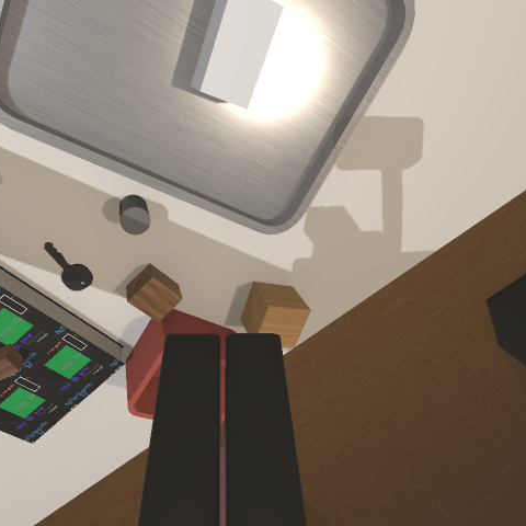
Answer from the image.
Along the gripper's pointing direction, would point <386, 34> lie beyond a 40 centimetres advance? Write 1 for yes and 0 for no.
Answer:
0
I'm aiming for the tray at <176, 133>: left or right from here?
Answer:
left
Camera-to-block at <236, 48> range? Measure in cm.
Answer:
around 25.0 centimetres
